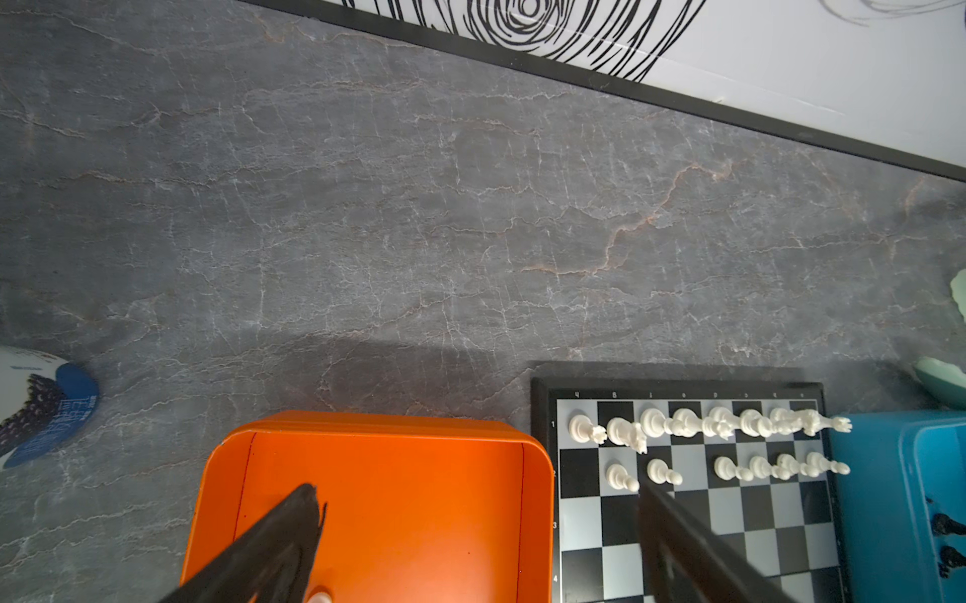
Distance from the jaw tips to the pawn at x=619, y=478 along the approach axis, in centimeters? Digits only.
10.2

Distance from the jaw tips to the board at x=773, y=518 along the approach axis, in centimeters? Digits only.
10.9

Distance from the jaw tips to the orange tray at x=437, y=491 along the approach axis, in centimeters? Digits only.
9.4

In which lateral direction, left or right, does the board at x=773, y=518 sit relative to the gripper?
right

For alignment with the pawn at x=619, y=478, is a left correction of the hand required? Answer yes or no.
no

Relative to the TCP, is the orange tray at x=437, y=491 off to the right? Answer yes or no.
no

